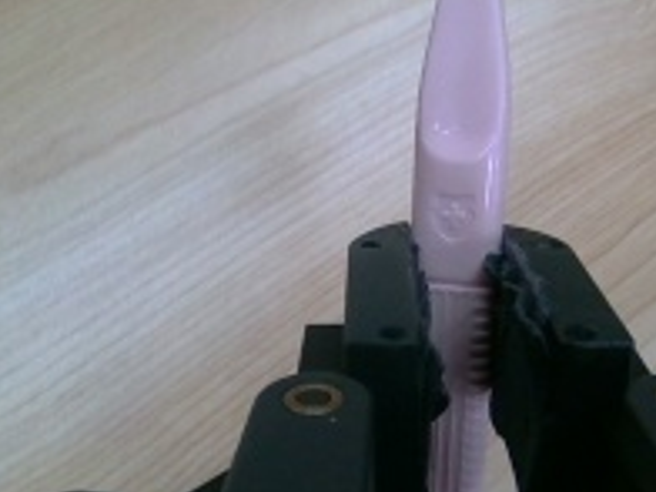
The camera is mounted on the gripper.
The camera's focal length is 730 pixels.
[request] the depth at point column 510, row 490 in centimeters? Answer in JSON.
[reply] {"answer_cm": 17.1}
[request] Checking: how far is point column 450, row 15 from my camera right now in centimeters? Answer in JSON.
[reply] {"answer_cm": 9.1}
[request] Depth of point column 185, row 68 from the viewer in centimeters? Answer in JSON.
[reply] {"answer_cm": 17.9}
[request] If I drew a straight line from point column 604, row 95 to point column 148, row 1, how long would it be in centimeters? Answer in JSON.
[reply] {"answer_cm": 12.1}
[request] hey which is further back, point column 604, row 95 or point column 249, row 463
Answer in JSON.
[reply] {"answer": "point column 604, row 95"}
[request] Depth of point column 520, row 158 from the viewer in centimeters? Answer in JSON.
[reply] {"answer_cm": 18.9}
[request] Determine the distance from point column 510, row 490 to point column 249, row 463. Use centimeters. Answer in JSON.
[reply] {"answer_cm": 12.5}
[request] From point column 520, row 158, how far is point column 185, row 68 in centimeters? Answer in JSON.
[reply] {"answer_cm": 8.7}
